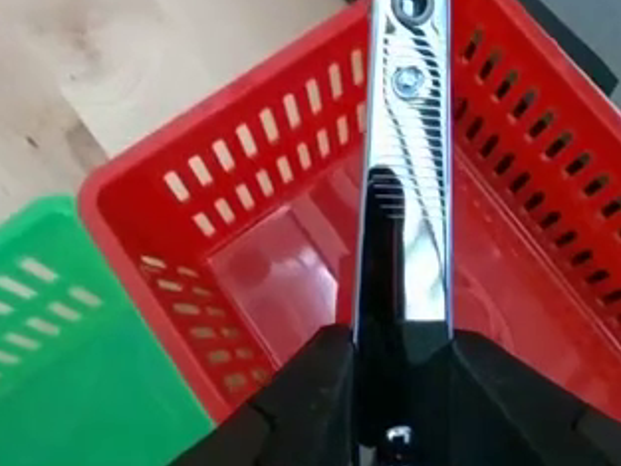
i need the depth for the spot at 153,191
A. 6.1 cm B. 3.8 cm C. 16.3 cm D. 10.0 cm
C. 16.3 cm

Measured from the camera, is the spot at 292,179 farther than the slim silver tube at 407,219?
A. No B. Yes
B. Yes

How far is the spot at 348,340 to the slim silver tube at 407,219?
2.1 cm

